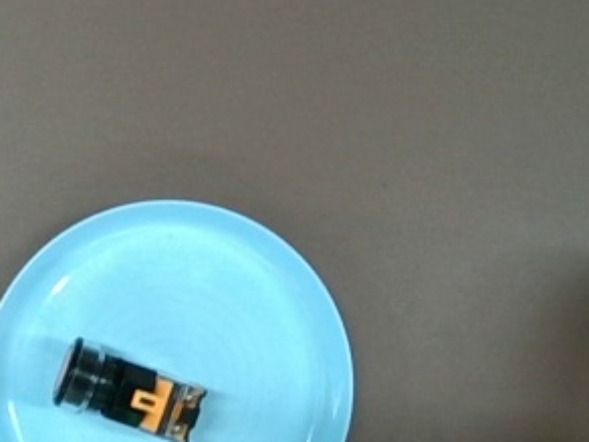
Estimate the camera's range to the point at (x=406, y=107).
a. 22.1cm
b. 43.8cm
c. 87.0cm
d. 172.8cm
b. 43.8cm
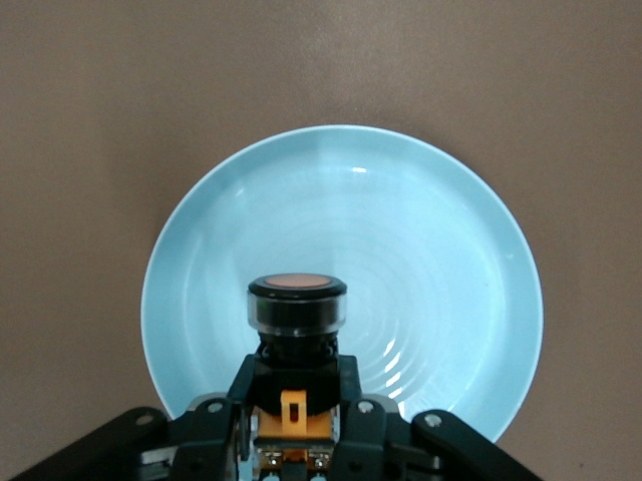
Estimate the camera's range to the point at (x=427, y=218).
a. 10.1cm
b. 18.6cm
b. 18.6cm
